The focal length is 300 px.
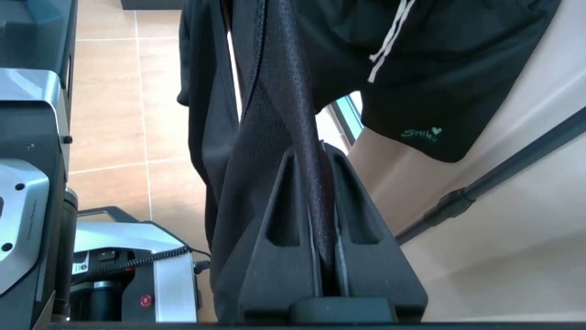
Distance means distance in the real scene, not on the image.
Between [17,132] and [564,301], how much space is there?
902 millimetres

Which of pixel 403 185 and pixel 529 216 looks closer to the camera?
pixel 529 216

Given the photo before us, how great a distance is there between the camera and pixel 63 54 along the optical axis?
0.374 m

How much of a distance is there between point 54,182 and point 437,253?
0.889 metres

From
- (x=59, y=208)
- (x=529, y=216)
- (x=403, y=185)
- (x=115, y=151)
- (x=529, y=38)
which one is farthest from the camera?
(x=115, y=151)

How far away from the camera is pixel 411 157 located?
0.907 meters

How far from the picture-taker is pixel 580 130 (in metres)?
0.323

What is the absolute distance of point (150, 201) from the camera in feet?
3.850

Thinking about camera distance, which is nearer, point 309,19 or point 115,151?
point 309,19

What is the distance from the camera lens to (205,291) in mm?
1042

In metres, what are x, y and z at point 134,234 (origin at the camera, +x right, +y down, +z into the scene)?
(-0.470, 0.206, 0.880)

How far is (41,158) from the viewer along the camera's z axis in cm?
31.9

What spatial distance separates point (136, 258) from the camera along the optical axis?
2.802 ft

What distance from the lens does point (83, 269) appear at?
815 mm

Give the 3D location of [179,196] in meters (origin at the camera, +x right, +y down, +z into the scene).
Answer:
(-0.458, 0.128, 1.208)

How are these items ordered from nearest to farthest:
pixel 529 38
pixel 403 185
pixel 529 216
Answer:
pixel 529 38 < pixel 529 216 < pixel 403 185

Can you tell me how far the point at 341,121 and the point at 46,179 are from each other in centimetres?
140.7

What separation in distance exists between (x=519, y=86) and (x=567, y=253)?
33.4cm

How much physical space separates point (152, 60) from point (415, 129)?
1402 mm

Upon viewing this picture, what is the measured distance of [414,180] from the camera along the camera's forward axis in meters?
0.914

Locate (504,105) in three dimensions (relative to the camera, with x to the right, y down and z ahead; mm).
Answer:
(455, -127, 626)

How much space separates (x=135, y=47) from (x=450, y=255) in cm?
171.6

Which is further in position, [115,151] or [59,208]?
[115,151]
